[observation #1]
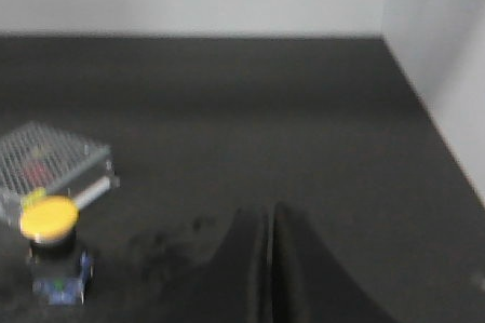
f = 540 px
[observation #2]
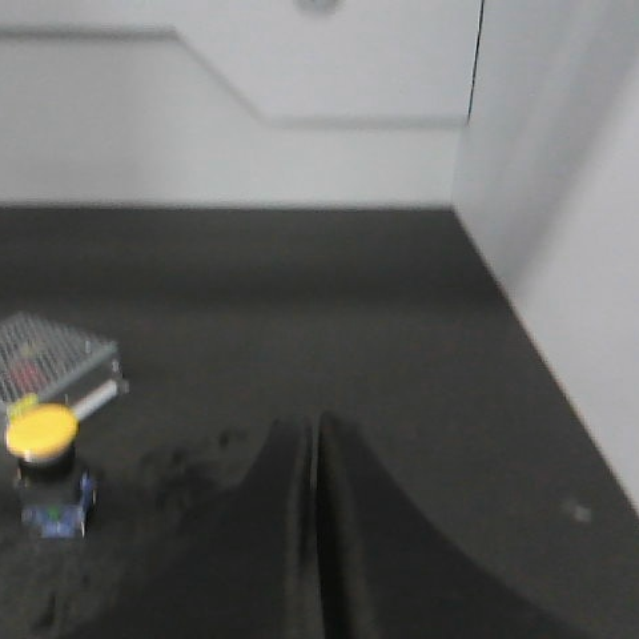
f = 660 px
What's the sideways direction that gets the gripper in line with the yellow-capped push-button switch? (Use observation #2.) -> left
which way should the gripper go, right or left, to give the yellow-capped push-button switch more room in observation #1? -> right
